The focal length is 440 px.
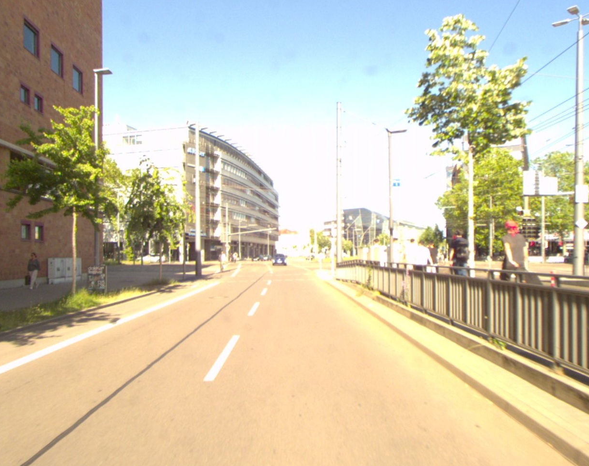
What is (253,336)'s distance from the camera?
8823 millimetres

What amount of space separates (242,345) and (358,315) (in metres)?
4.31

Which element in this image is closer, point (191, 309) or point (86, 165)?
point (191, 309)

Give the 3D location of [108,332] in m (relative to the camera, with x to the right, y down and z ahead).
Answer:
(-4.25, 2.29, 9.82)

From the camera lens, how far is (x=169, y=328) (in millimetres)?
10070

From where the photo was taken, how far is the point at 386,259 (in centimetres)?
1276

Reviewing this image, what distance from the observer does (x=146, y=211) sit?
2397 centimetres

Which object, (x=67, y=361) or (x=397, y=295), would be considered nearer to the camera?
(x=67, y=361)

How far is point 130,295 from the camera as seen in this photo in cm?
1720

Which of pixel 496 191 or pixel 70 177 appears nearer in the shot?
pixel 70 177

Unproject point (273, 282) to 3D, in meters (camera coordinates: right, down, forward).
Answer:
(-1.22, 2.89, 25.33)

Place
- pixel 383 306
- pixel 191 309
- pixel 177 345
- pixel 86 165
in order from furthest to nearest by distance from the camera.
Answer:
pixel 86 165 → pixel 191 309 → pixel 383 306 → pixel 177 345

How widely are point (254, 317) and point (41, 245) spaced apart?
15879mm

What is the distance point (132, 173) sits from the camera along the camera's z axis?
67.0m

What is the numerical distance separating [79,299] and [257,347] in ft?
28.5

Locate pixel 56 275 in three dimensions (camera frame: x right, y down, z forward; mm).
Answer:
(-12561, 2252, 22833)

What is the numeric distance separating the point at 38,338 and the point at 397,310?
7969mm

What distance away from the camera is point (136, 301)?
17.0 meters

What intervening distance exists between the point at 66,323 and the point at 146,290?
33.9ft

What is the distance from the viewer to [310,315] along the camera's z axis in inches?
457

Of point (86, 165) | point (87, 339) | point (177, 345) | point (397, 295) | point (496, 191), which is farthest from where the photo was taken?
point (496, 191)

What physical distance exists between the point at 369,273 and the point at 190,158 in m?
70.9

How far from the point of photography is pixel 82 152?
1400 centimetres
